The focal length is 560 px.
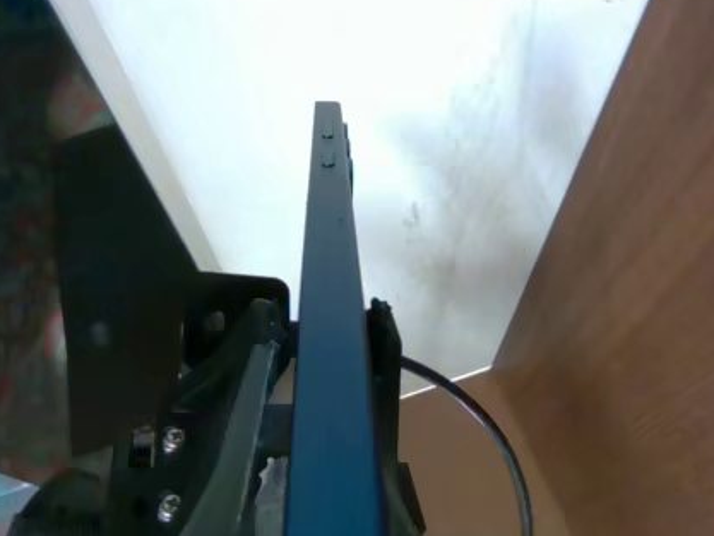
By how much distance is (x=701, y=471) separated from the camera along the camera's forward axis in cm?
50.4

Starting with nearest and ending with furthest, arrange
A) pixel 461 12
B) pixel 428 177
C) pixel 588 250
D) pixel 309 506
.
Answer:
pixel 309 506
pixel 461 12
pixel 428 177
pixel 588 250

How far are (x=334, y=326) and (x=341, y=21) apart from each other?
12.09 inches

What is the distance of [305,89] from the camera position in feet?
1.269

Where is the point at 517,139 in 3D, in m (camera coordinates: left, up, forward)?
(-0.144, 0.115, 0.504)

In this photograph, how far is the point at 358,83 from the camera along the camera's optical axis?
39.6 centimetres

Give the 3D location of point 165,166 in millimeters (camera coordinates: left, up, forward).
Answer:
(142, 75, 409)

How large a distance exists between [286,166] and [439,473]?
2.194 feet

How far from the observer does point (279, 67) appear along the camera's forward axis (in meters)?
0.366

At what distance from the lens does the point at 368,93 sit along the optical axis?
40.7 centimetres

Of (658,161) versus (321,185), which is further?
(658,161)

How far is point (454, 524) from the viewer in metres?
0.869

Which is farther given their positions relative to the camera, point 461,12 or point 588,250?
point 588,250

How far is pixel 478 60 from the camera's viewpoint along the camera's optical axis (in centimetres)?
41.5

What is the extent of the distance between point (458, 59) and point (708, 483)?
430mm

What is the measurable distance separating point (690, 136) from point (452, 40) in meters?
0.185

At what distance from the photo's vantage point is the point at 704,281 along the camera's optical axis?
0.433 meters

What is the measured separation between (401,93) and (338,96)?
49 mm

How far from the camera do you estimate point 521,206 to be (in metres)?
0.600

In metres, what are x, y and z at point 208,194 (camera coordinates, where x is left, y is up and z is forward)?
(0.120, 0.059, 0.445)

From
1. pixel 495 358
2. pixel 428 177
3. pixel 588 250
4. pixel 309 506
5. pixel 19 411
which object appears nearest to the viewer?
pixel 309 506

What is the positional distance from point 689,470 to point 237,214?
0.477 meters

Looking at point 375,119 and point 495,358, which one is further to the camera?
point 495,358
